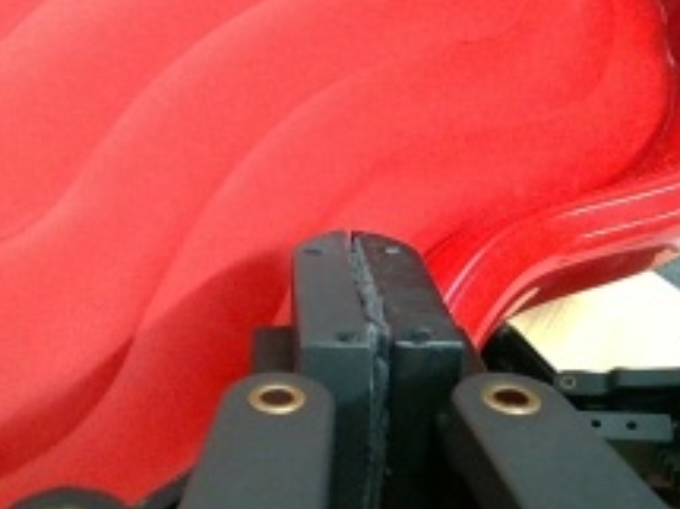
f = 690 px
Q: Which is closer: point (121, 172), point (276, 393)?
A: I'd say point (276, 393).
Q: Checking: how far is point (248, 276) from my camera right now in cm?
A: About 13.8 centimetres.
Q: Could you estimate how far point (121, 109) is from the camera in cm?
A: It's about 13.1 centimetres away.
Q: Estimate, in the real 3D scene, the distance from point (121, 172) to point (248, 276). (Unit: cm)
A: Roughly 3.2 centimetres.
